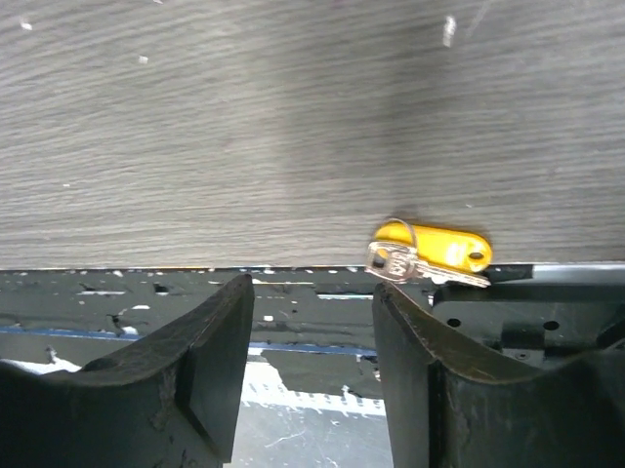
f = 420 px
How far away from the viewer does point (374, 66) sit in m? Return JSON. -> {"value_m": 0.14}
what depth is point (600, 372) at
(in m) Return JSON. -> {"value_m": 0.03}
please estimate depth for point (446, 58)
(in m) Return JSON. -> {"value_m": 0.13}
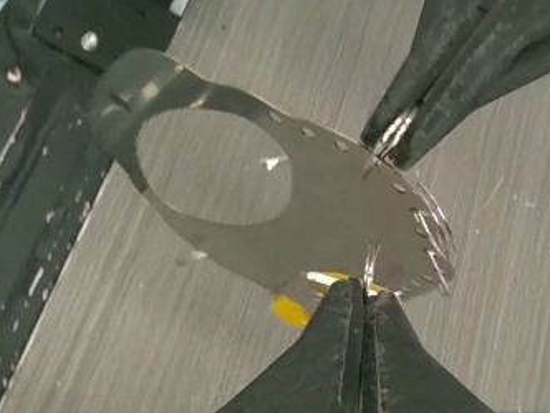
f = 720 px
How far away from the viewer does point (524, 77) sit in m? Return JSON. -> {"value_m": 0.19}
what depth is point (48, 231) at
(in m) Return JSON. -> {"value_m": 0.47}
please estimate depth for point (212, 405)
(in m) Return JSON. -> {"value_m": 0.48}
